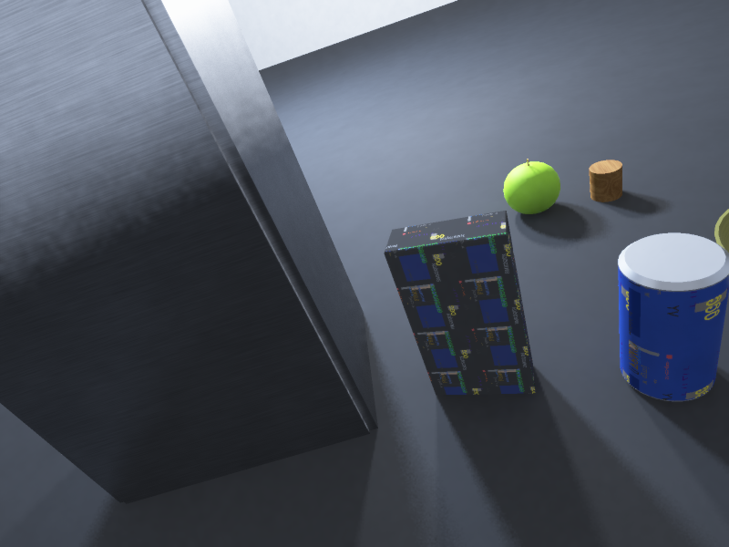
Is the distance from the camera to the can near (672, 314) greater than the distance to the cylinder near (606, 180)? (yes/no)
no
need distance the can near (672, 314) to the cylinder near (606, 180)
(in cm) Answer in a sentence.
It's about 33.6 cm.
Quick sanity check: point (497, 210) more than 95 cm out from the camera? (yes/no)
no
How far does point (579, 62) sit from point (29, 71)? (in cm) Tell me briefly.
Straight line: 122.1 cm.
